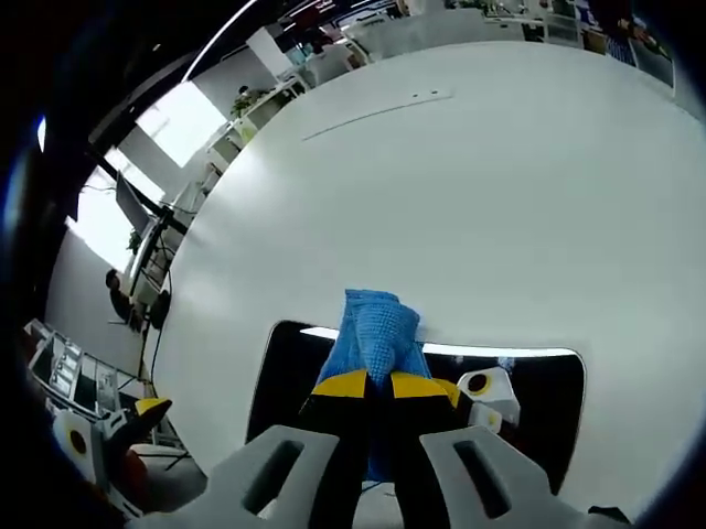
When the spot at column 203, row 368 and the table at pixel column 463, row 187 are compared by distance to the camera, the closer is the table at pixel column 463, row 187.
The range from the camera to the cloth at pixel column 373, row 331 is 0.105 metres.
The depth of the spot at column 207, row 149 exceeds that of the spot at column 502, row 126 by 3.006 metres.
